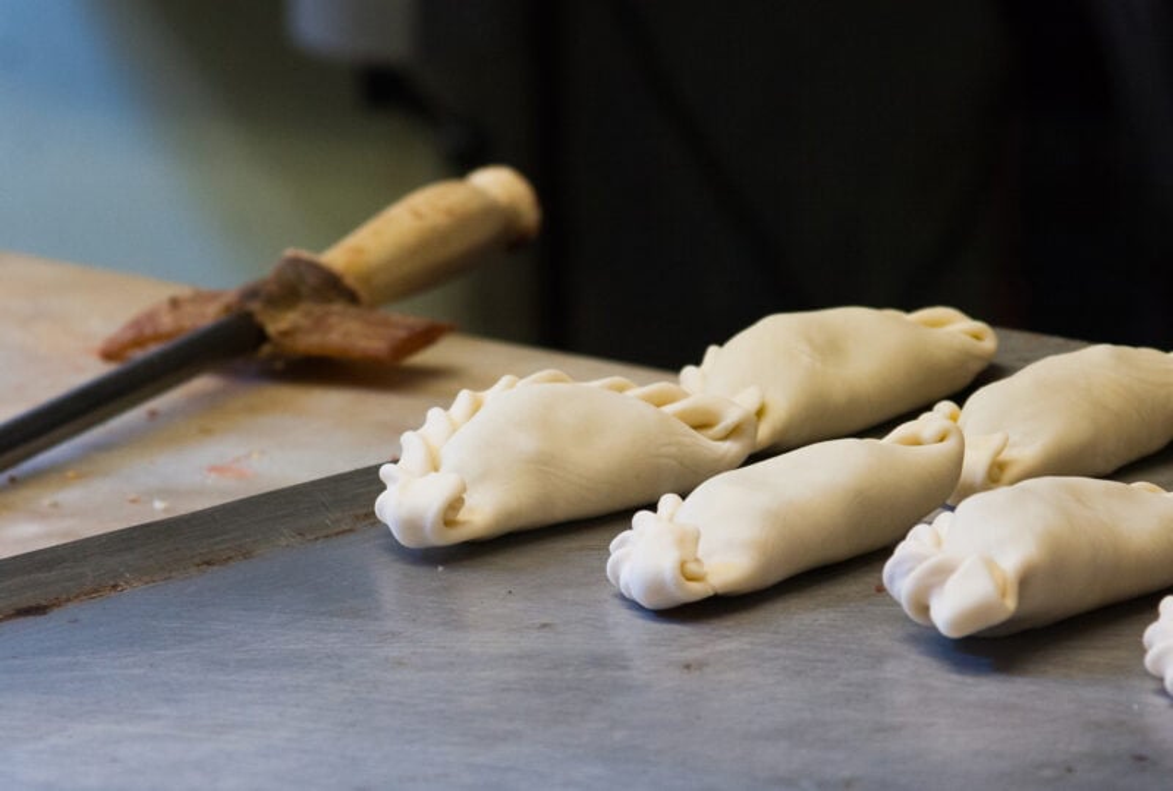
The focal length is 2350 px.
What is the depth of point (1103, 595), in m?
0.861
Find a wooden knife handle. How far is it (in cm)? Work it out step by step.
Pixel: (434, 233)
Edge pixels: (340, 274), (531, 192)
Apparent size = sqrt((531 - 340)**2 + (274 - 192)**2) = 208 px
Physical size ~ 12.1 cm
Depth = focal length * physical size / apparent size = 2350 * 12.1 / 208 = 136.7 cm
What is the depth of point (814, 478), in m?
0.914
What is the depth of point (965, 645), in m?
0.841
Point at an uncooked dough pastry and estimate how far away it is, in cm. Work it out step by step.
Pixel: (554, 456)
Edge pixels: (379, 497), (751, 418)
Apparent size = sqrt((751 - 379)**2 + (497 - 418)**2) = 380 px
Physical size ~ 15.4 cm
Depth = focal length * physical size / apparent size = 2350 * 15.4 / 380 = 95.2 cm
